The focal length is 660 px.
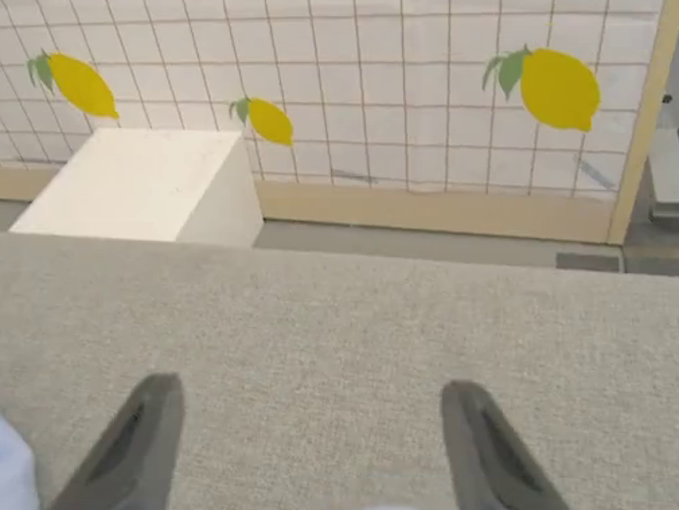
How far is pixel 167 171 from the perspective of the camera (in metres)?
0.821

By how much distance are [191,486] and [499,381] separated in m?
0.126

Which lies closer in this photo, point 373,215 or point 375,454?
point 375,454

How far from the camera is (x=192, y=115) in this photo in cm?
87.5

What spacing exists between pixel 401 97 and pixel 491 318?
0.540m

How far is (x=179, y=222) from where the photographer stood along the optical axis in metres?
0.737

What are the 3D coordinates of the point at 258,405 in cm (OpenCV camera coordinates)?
(-3.2, 6.0, 26.0)

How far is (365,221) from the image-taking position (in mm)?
925

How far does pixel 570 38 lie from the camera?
70.7 centimetres

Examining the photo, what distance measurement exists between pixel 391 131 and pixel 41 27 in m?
0.458

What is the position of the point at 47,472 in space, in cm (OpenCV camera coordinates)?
(-11.1, 8.3, 23.9)

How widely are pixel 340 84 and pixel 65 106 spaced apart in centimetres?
39.6

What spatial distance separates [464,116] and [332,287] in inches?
20.45

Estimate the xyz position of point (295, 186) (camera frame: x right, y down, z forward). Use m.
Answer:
(-0.059, -0.092, 0.913)

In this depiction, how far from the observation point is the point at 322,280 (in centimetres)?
32.5

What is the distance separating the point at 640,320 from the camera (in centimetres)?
28.6

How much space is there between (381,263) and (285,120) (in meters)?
0.548

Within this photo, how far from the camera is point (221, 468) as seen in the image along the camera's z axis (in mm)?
237

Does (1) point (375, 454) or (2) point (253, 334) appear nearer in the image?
(1) point (375, 454)

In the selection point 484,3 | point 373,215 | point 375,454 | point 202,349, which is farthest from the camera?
point 373,215

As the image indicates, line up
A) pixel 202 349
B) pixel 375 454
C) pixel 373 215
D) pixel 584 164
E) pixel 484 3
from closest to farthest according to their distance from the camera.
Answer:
pixel 375 454 → pixel 202 349 → pixel 484 3 → pixel 584 164 → pixel 373 215

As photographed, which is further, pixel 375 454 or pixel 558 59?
pixel 558 59

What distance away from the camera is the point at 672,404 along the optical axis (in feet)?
0.819
